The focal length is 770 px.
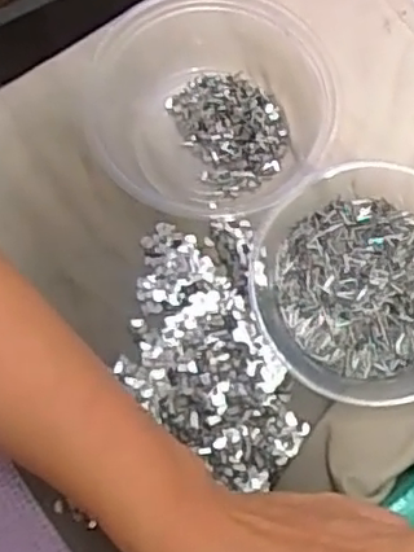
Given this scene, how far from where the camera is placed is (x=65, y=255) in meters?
0.448

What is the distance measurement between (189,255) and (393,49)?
18.8cm

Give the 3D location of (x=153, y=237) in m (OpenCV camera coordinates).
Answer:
(-0.030, -0.022, 0.442)

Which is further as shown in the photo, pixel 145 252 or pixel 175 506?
pixel 145 252

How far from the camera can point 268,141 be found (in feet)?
1.486

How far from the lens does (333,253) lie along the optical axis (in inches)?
16.22

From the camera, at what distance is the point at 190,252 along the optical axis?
43.8cm

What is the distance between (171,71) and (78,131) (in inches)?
2.63

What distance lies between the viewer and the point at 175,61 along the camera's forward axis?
18.73 inches

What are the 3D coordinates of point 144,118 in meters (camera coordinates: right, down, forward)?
(-0.038, -0.095, 0.464)

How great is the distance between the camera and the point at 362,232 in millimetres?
413

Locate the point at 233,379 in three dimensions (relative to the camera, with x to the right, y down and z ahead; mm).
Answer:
(15, 53, 419)

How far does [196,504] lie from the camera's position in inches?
12.94

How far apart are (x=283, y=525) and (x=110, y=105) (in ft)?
0.867

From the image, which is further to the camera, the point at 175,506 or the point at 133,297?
the point at 133,297

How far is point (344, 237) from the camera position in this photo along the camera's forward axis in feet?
1.357

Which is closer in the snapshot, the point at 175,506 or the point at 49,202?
the point at 175,506

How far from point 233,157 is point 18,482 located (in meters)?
0.208

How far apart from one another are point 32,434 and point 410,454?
0.182 metres

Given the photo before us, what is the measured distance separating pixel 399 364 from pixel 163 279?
0.135 metres

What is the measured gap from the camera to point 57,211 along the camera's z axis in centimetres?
45.4
